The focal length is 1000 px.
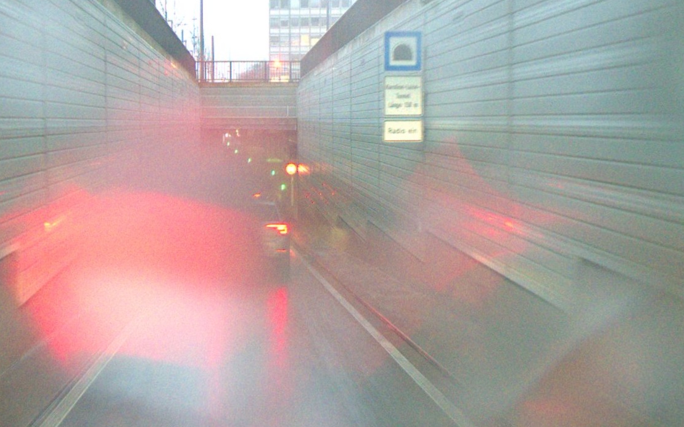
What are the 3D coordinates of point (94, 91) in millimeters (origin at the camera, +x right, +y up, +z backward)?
(-3361, 1583, -13302)

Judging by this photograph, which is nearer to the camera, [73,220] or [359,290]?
[73,220]

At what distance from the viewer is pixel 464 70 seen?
42.1 ft

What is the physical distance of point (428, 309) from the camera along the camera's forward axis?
43.5 feet

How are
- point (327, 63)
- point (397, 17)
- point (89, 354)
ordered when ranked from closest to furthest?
point (89, 354)
point (327, 63)
point (397, 17)

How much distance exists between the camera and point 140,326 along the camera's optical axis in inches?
454

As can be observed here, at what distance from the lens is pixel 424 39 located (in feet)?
49.5

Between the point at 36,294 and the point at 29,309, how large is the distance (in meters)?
0.35

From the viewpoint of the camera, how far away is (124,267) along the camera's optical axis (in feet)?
54.5

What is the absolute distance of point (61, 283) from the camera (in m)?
10.7

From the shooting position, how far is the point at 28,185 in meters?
9.05

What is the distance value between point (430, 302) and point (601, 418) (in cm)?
816

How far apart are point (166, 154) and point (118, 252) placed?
1096 cm

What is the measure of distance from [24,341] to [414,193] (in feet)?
29.8

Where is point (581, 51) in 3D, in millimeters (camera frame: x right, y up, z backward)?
(2002, 1298, -8501)

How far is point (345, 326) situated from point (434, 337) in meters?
1.35

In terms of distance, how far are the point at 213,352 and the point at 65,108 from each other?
8.64m

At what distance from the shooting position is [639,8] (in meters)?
7.32

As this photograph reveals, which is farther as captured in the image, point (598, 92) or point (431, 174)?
point (431, 174)

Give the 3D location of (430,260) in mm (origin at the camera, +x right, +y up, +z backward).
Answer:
(1317, -667, -15157)

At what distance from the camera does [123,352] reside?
9602 millimetres

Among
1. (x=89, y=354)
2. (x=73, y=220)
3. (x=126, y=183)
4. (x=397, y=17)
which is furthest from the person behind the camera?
(x=397, y=17)

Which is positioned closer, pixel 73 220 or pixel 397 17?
pixel 73 220
